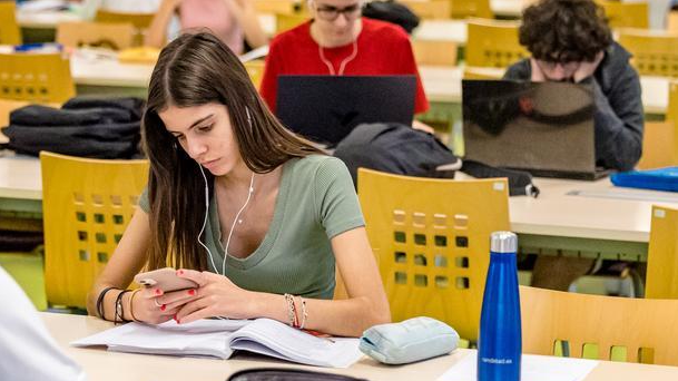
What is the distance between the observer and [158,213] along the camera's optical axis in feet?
10.9

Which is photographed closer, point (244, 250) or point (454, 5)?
point (244, 250)

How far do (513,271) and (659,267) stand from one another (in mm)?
1131

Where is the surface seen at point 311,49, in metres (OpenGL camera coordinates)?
(-0.08, 0.41, -5.26)

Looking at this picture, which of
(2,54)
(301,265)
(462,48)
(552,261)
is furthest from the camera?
(462,48)

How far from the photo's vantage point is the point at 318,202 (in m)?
3.27

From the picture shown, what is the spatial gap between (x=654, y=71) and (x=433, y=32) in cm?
146

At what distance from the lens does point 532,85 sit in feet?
15.3

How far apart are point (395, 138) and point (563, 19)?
2.52 ft

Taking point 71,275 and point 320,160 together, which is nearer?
point 320,160

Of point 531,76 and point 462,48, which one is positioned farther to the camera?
point 462,48

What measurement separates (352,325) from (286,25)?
16.9ft

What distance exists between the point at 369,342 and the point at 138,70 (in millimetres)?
4132

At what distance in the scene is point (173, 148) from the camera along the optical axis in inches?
130

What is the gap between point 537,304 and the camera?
3.14 metres

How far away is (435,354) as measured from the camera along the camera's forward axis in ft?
9.68

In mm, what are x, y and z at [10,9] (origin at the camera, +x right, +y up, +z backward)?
(-1568, 864, -8578)

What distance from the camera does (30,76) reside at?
21.5 ft

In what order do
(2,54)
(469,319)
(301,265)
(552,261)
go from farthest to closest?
(2,54), (552,261), (469,319), (301,265)

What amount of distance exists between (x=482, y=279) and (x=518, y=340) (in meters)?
1.30

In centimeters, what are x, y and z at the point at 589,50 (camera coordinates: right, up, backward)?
(66, 37, -484)

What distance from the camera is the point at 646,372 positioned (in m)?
2.88

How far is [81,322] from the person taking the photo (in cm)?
318
